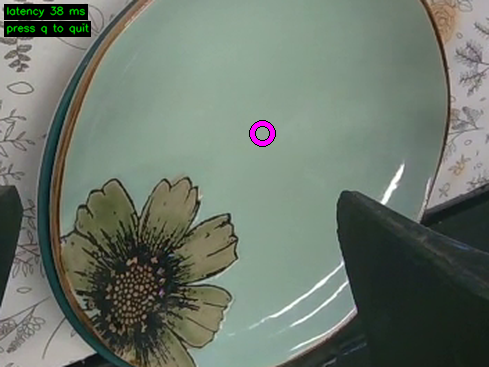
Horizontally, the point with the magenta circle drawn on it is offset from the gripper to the right.
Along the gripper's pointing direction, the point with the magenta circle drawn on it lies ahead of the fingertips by 0.071 meters.
